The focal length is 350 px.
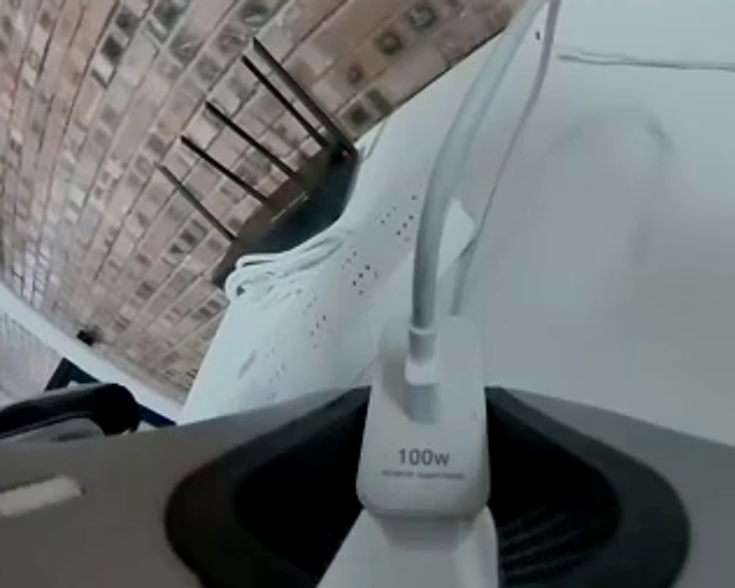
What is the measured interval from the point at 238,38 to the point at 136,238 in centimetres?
62.8

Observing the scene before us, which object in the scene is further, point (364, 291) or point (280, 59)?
point (280, 59)

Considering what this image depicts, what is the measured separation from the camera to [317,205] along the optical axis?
1.260 ft

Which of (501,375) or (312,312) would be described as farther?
(312,312)

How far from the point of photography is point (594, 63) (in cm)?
19.1

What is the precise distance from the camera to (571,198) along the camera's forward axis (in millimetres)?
155

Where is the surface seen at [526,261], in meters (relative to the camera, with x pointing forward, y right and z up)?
(0.159, 0.078, 0.014)

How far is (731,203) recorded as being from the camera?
86 mm

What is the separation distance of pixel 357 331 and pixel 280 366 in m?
0.071

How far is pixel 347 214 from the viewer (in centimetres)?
38.4

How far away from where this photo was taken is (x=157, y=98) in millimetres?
557

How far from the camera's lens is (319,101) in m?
0.519

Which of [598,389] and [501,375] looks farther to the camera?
[501,375]

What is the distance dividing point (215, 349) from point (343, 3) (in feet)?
1.660

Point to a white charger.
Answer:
[429, 531]

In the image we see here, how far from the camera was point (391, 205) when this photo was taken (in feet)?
0.785

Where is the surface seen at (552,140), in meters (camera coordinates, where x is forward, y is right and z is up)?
(0.188, 0.117, 0.097)

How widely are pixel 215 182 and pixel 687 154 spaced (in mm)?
756
